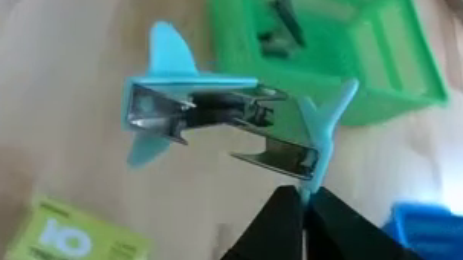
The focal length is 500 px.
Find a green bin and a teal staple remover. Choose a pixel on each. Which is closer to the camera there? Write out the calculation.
Green bin: pixel (364, 42), depth ≈ 38.3 cm
Teal staple remover: pixel (178, 100), depth ≈ 11.3 cm
Depths: 11.3 < 38.3
Closer to the camera: teal staple remover
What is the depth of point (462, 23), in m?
0.53
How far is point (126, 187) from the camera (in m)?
0.24
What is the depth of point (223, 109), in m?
0.12
